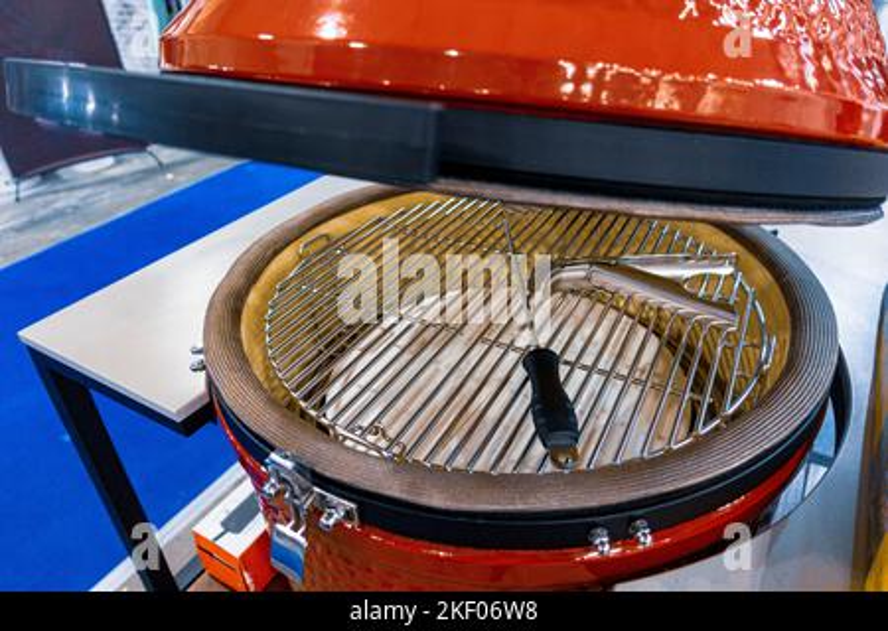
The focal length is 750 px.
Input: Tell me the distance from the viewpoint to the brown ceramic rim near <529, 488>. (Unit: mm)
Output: 615
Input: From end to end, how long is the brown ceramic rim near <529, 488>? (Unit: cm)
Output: 53.0
